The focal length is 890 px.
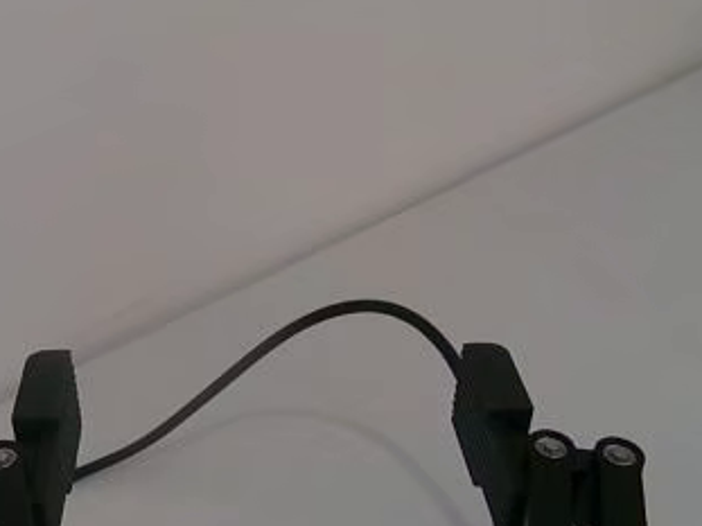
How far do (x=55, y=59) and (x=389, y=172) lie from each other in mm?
215

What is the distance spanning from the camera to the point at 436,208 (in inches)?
21.23

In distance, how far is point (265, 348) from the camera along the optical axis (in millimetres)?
453

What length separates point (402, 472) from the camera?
1.180 ft

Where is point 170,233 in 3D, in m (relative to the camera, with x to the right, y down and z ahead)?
(-0.095, -0.015, 0.458)

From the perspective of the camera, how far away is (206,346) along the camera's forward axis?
0.465 m

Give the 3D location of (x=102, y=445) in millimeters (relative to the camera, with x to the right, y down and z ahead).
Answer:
(-118, 87, 409)

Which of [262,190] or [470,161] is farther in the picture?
[470,161]

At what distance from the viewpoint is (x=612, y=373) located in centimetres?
39.0

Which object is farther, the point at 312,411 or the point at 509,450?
the point at 312,411

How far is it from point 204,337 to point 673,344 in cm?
22.8

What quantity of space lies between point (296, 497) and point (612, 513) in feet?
0.751

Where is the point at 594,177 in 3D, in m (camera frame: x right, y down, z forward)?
(0.143, -0.050, 0.550)

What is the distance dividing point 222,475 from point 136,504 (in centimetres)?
3.9

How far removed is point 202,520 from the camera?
0.354 metres

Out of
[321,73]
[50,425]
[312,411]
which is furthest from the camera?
[321,73]

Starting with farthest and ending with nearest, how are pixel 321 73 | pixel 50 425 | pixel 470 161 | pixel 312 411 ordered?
pixel 470 161 → pixel 321 73 → pixel 312 411 → pixel 50 425

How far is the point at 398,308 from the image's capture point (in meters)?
0.461

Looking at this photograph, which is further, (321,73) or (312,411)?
(321,73)

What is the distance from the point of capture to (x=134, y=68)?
418 mm

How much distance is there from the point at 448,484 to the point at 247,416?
10.8 centimetres

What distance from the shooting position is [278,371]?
44.3cm

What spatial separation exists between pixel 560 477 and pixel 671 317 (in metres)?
0.293
